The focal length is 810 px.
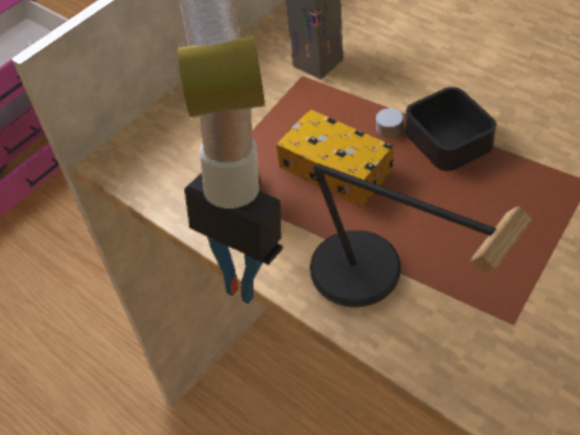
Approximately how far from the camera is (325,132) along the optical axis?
136.2 centimetres

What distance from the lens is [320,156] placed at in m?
1.328

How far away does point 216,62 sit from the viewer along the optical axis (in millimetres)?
606

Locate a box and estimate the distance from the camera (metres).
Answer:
(336, 153), 1.329 metres

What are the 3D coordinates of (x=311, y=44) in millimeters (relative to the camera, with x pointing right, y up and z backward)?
(40, 321, -1482)

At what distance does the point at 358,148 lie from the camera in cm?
133.1

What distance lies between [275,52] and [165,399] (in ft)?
3.349

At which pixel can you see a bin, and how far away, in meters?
(450,129), 1.421 meters

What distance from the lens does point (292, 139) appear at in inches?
53.46

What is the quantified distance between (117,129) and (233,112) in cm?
90.4

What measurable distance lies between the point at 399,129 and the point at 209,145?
2.638 ft

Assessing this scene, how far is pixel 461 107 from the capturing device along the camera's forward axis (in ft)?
4.690

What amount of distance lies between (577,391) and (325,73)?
75.1 cm

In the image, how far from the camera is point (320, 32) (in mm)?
1458

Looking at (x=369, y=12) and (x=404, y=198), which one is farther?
(x=369, y=12)

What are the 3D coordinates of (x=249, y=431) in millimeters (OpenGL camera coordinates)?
(-104, -553, -2109)

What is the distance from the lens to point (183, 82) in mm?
605
